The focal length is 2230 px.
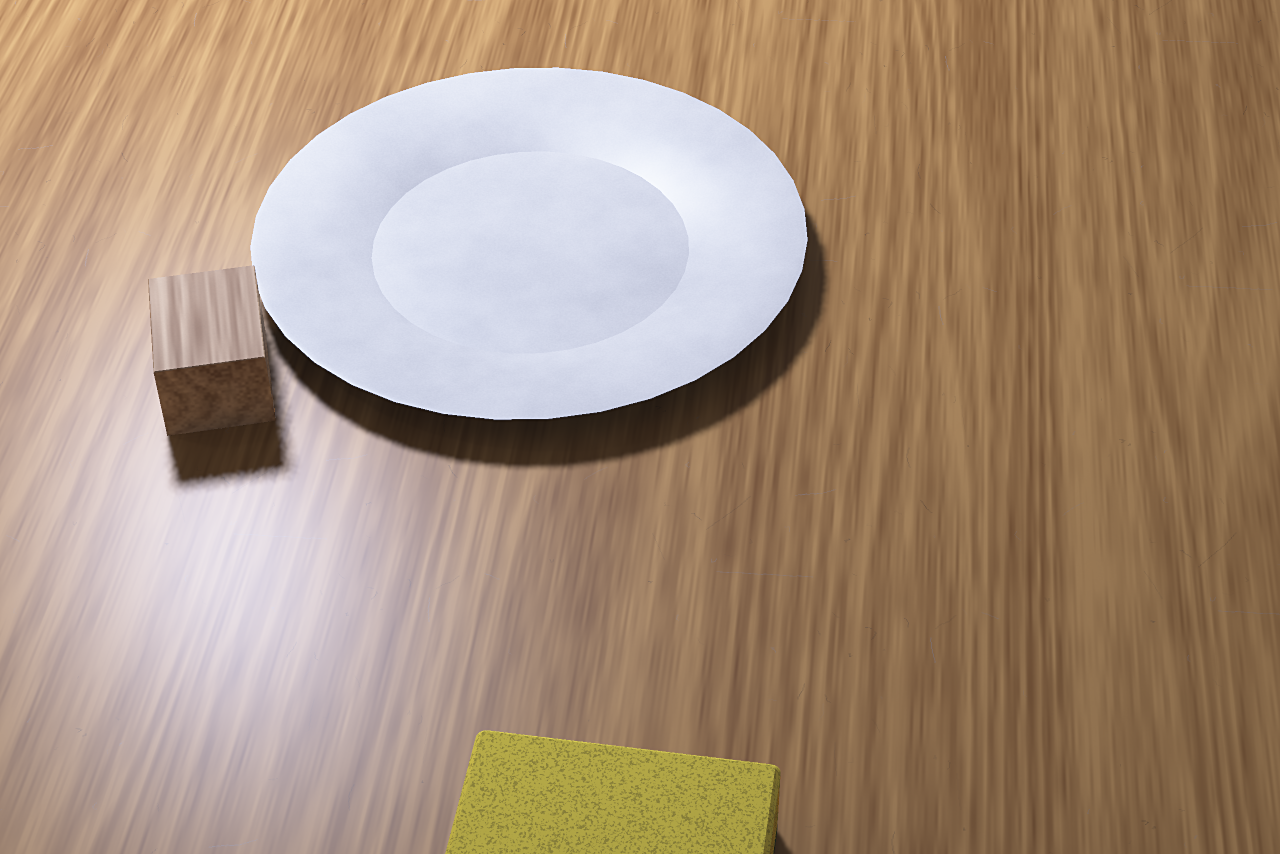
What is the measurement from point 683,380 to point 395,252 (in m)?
0.16

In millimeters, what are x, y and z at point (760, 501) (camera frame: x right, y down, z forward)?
(49, 30, 906)

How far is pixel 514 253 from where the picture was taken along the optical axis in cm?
101.4

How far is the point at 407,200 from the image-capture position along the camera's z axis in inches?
41.06

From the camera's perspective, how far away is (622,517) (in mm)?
900

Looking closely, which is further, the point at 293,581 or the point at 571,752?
the point at 293,581

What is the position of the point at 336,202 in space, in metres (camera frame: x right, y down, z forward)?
(-0.141, -0.104, 1.032)

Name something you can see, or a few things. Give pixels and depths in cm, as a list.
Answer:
- block (210, 350): 91.9 cm

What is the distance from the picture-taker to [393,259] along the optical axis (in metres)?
1.01

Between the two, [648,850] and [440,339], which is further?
[440,339]

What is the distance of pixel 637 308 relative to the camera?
3.235ft

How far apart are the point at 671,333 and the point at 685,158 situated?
12.5 centimetres

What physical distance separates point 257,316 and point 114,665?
16.8 cm

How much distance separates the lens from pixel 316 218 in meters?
1.02

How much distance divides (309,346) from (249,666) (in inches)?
6.51

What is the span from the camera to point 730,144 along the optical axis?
1056 mm

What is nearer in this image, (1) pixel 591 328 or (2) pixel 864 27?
(1) pixel 591 328

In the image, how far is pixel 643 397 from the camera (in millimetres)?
928
